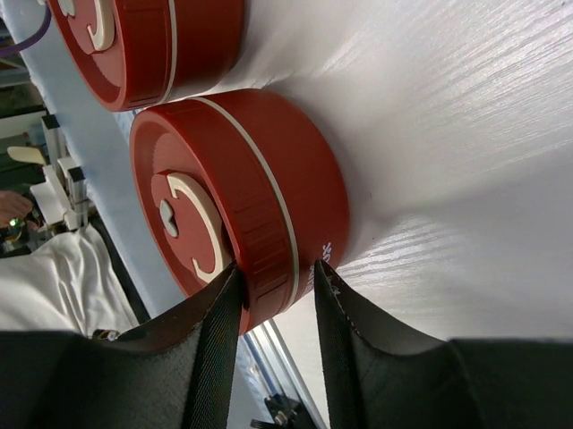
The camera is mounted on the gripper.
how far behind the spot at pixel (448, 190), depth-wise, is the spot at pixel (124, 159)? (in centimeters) 31.3 cm.
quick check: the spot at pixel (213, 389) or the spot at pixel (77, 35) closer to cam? The spot at pixel (213, 389).
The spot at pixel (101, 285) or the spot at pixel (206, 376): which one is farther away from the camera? The spot at pixel (101, 285).
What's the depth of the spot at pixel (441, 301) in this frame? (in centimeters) 14.6 cm.
